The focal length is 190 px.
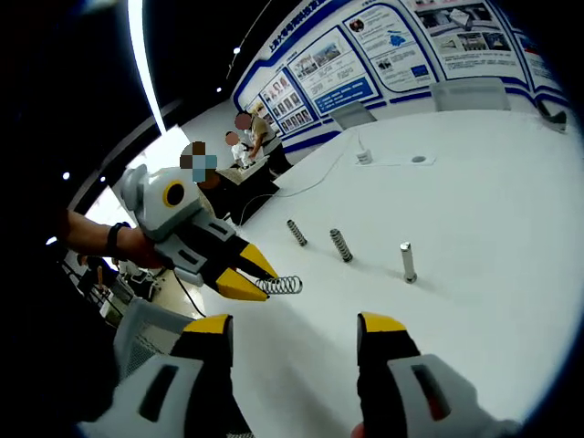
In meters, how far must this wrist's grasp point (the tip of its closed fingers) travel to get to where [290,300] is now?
0.159

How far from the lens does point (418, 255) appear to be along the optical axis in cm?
21.4

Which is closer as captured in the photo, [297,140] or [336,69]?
[336,69]

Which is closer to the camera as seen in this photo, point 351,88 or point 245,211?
point 245,211

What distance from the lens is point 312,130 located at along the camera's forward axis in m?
3.018

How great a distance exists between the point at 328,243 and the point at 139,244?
29.9 cm

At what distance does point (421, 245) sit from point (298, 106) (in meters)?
3.287

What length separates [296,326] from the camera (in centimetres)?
23.2

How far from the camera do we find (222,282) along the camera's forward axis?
160 millimetres

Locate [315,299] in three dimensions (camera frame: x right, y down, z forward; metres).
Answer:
(0.027, 0.103, 0.254)

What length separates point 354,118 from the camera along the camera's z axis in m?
1.471

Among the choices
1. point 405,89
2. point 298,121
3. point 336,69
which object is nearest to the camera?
point 405,89

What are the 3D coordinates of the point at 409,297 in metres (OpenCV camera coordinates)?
(0.128, 0.081, 0.179)

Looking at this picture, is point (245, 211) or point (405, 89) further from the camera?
point (405, 89)

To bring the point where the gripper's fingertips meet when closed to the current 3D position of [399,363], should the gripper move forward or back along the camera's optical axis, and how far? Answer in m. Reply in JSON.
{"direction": "back", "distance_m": 0.074}

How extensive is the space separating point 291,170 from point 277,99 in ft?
9.613

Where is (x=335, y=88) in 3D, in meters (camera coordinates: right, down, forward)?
(0.532, -1.849, 2.070)

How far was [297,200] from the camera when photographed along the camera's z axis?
0.573 meters

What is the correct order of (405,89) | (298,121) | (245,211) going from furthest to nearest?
(298,121), (405,89), (245,211)

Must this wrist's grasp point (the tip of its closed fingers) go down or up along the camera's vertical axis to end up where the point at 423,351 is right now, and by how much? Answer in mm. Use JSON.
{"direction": "down", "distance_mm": 58}

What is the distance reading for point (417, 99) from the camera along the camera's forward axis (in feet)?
4.593

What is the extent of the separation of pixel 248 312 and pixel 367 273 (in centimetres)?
20.4

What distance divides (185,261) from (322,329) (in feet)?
0.570

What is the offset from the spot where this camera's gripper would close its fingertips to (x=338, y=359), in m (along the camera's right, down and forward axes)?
(0.042, 0.082, 0.041)

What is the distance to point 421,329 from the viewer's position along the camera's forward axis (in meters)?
0.143

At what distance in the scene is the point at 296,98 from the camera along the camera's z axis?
2682mm

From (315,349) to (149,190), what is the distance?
0.801 feet
